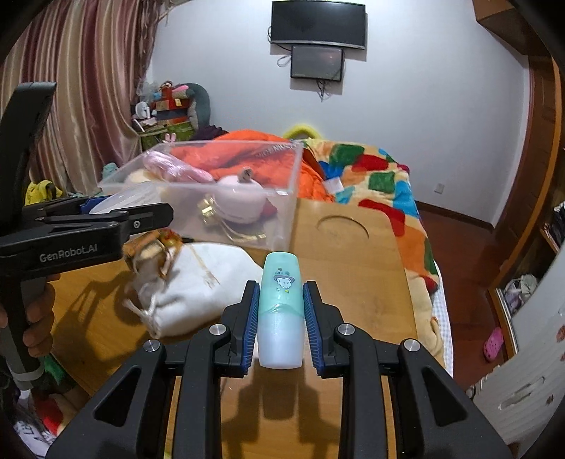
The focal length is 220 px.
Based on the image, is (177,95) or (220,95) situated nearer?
(177,95)

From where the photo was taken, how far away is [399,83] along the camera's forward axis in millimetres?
1196

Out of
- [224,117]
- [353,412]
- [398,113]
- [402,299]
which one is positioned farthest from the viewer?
[224,117]

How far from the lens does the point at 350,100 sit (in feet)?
4.66

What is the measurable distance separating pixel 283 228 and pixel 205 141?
0.22 metres

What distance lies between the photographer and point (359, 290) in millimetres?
202

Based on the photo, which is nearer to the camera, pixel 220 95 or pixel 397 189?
pixel 397 189

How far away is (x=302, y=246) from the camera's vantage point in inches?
9.87

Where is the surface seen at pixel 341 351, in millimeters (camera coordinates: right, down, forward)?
(22, 41, 66)

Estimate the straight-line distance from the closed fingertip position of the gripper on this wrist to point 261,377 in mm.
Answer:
72

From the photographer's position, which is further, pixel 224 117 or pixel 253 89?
pixel 224 117

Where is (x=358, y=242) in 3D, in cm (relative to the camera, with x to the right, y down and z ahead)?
(10.1, 1.0, 26.0)

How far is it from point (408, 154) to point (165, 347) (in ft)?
6.53

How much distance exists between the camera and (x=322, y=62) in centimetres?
123.7

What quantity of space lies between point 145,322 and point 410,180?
6.770ft

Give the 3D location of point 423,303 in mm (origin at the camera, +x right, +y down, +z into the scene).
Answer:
(242, 115, 290)

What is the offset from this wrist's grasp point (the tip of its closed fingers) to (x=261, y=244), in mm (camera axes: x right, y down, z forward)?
(-19, -26, 105)

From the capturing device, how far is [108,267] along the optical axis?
20.4 centimetres

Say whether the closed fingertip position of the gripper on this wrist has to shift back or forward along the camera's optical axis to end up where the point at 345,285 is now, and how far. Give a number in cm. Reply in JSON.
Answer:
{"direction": "forward", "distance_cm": 7.8}

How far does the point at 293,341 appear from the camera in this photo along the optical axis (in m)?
0.10

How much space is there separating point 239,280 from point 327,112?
1.77m

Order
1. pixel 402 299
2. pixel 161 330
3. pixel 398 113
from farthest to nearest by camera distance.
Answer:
pixel 398 113
pixel 402 299
pixel 161 330

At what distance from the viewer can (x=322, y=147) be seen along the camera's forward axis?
100.1 centimetres

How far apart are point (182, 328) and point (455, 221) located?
7.764ft

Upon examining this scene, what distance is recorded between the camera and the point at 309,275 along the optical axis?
0.22 m

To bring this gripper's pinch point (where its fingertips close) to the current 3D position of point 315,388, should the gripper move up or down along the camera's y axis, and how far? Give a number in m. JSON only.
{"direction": "down", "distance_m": 0.077}

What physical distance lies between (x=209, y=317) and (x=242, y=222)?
0.337ft
